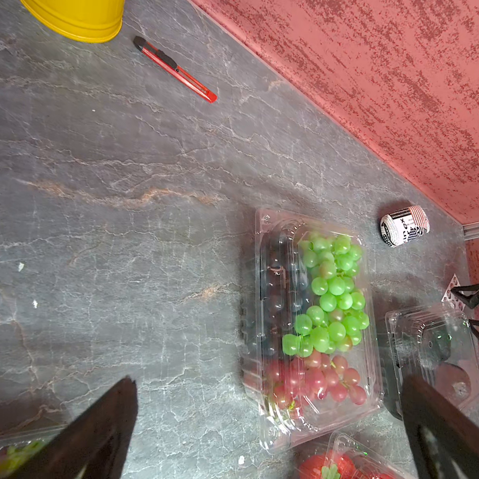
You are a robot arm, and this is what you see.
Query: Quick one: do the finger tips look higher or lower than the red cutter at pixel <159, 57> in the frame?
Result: lower
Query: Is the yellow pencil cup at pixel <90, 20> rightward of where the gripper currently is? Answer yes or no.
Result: no
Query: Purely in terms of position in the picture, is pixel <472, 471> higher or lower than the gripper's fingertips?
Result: lower
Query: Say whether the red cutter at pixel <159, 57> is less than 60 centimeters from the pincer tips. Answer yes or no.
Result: yes
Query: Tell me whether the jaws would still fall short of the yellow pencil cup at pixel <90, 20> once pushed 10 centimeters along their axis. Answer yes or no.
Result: yes
